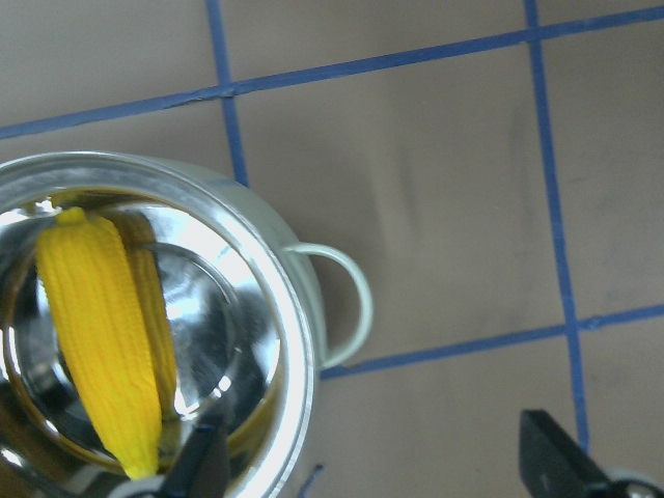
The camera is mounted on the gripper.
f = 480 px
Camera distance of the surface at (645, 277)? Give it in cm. Its depth is about 39.2 cm.
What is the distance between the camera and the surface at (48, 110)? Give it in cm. About 36.8 cm from the camera.
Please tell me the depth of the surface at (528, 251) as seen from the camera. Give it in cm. 38.7 cm.
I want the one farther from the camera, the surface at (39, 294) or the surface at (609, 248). The surface at (609, 248), I'd say.
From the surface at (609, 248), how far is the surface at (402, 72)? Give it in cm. I'd say 21.9 cm.
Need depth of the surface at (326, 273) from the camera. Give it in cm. Around 38.4 cm.
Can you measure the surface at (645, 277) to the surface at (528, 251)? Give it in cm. roughly 10.1 cm
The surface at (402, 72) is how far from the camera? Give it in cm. It's roughly 37.1 cm from the lens.
